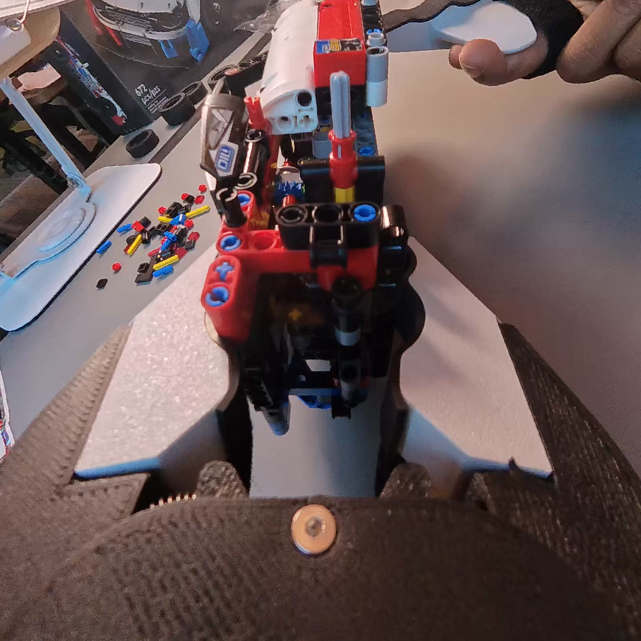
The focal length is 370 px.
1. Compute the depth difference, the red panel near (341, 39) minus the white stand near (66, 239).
-27.4 cm
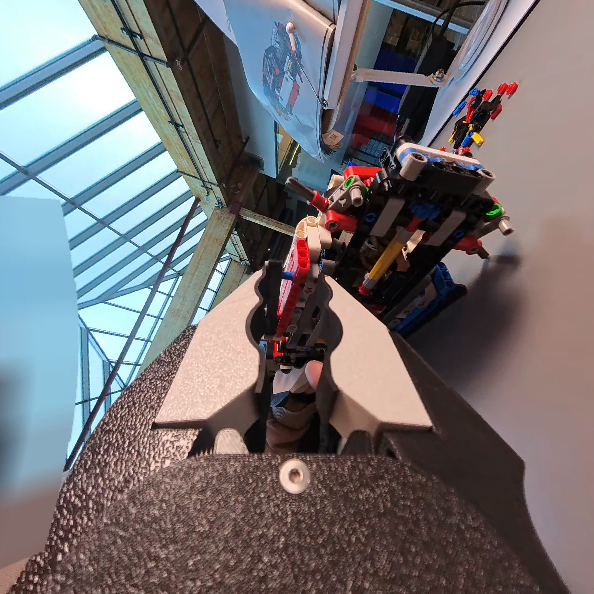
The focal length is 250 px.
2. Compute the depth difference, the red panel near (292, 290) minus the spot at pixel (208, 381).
7.5 cm
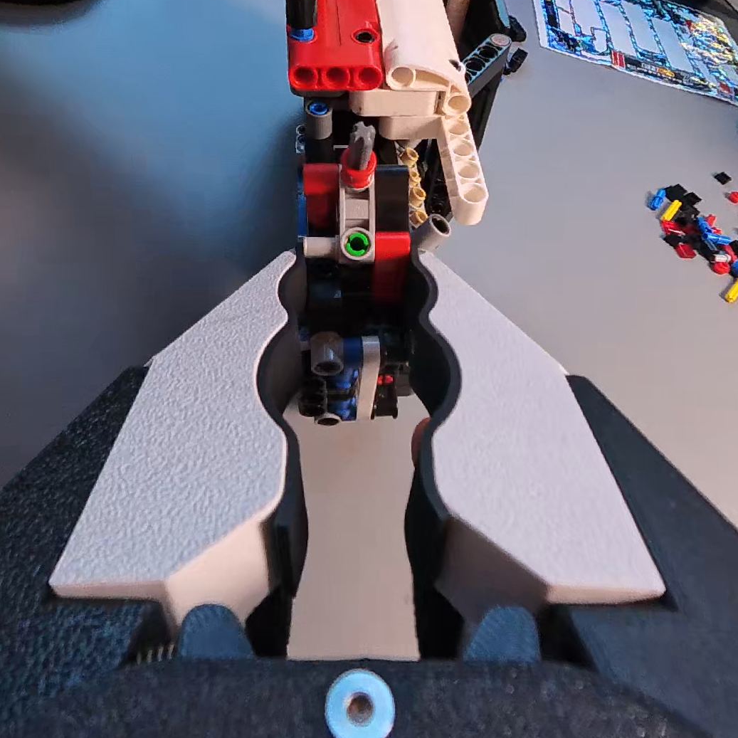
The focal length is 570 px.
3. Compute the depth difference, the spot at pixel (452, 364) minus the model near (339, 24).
-4.0 cm
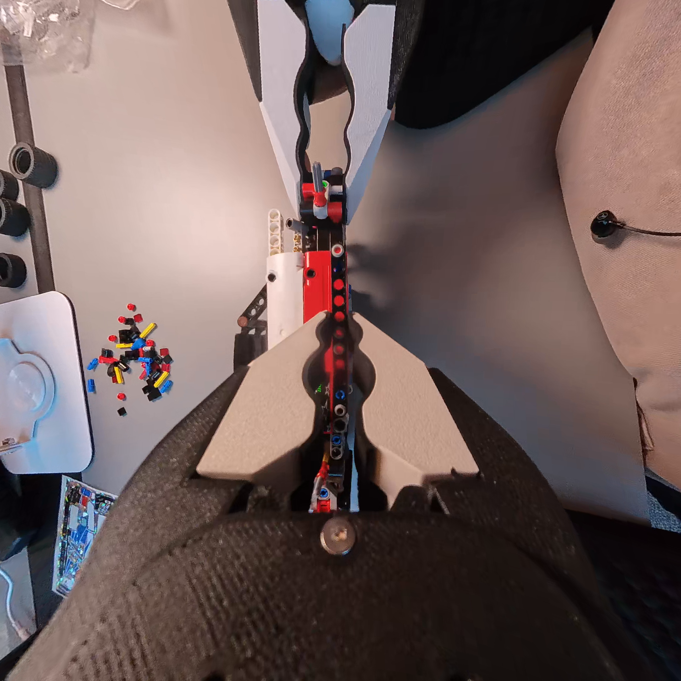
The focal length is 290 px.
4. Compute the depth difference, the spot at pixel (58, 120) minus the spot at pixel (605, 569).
13.6 cm
